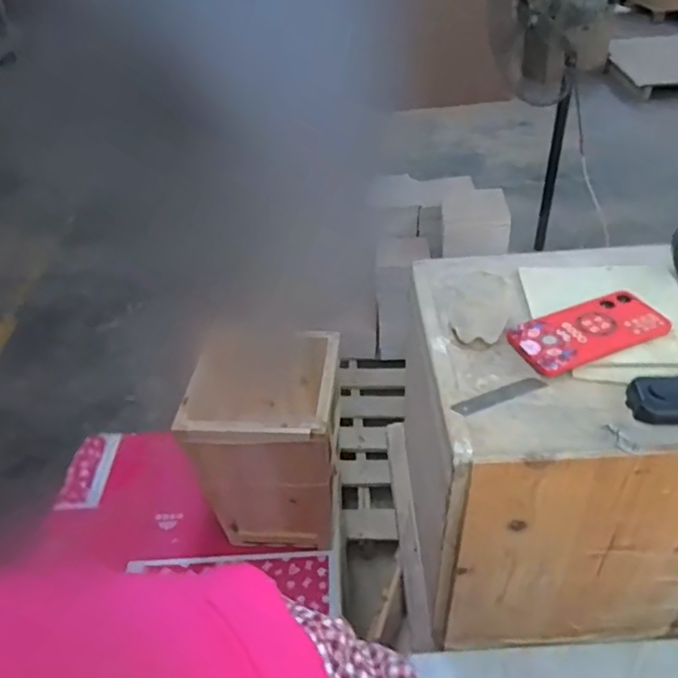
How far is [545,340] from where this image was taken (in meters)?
0.612

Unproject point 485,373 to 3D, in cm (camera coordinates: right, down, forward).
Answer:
(15.4, 3.6, 60.0)

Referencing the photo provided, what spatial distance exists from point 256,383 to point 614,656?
701mm

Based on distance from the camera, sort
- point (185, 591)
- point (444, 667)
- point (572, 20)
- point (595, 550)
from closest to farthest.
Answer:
1. point (185, 591)
2. point (595, 550)
3. point (444, 667)
4. point (572, 20)

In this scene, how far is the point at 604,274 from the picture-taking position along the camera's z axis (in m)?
0.729

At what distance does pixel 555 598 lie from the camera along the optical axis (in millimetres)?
670

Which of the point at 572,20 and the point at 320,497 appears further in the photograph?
the point at 572,20

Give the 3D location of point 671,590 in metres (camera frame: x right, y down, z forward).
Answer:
(0.386, 0.293, 0.664)

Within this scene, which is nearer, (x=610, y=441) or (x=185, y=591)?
(x=185, y=591)

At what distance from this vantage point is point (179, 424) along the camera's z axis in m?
0.918

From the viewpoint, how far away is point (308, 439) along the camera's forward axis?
2.964 feet

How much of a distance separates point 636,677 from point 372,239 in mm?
1383

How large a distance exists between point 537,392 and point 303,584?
725 mm

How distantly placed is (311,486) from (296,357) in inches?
9.90

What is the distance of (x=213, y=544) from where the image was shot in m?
1.191

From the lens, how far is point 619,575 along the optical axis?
63.4 cm

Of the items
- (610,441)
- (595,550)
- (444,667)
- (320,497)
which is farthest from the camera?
(320,497)

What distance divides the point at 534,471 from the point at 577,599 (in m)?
0.271

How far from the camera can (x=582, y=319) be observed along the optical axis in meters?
0.635

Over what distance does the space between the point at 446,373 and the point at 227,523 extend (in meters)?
0.682

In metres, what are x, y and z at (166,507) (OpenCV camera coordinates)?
(-0.380, 0.370, 1.271)

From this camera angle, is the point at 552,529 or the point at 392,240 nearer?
the point at 552,529

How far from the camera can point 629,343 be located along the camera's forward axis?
2.004 feet
